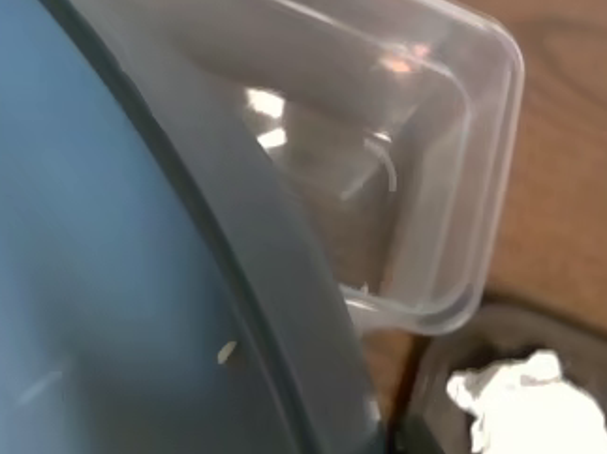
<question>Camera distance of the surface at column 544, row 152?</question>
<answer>Around 34.6 centimetres.</answer>
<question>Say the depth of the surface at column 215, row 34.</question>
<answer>Around 29.6 centimetres.</answer>
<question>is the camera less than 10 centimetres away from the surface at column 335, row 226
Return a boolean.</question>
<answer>False</answer>
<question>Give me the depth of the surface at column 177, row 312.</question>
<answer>Around 12.0 centimetres.</answer>
